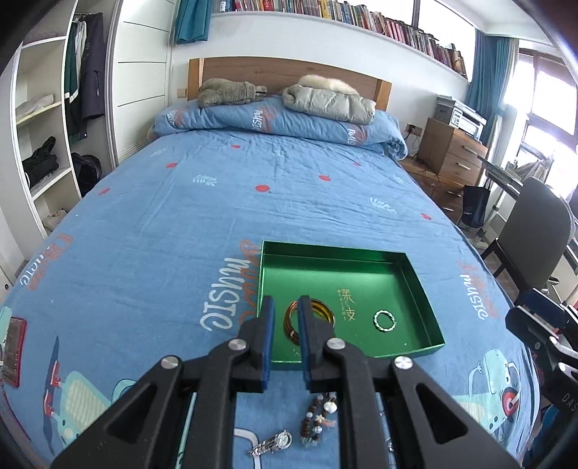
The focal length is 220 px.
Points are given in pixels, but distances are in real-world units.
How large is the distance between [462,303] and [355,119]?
1.11 metres

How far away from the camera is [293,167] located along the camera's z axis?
784 mm

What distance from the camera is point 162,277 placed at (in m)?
0.34

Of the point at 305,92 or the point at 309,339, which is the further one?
the point at 305,92

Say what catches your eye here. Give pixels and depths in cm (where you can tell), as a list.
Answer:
- twisted silver ring (385, 320)
- beaded bracelet (319, 415)
- watch (275, 442)
- dark chair (531, 234)
- green tray (415, 285): 37.1 cm
- amber bangle (322, 312)

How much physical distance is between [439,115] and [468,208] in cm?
82.4

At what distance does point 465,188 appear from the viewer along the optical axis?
1339mm

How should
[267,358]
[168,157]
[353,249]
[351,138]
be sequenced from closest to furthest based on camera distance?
[267,358] < [353,249] < [168,157] < [351,138]

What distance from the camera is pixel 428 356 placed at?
27.7cm

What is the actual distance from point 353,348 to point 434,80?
7.249 feet

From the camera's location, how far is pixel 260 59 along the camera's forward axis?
1196mm

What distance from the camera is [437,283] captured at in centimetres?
41.4

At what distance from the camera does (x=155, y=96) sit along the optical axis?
119.9cm

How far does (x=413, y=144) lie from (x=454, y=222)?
82.5 centimetres

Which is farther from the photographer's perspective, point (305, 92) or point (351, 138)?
point (351, 138)

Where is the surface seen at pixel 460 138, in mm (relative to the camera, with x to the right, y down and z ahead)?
(1339, -804, 1169)

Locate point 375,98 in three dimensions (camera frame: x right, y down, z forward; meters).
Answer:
(0.691, -1.118, 1.344)

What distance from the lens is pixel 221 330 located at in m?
0.29
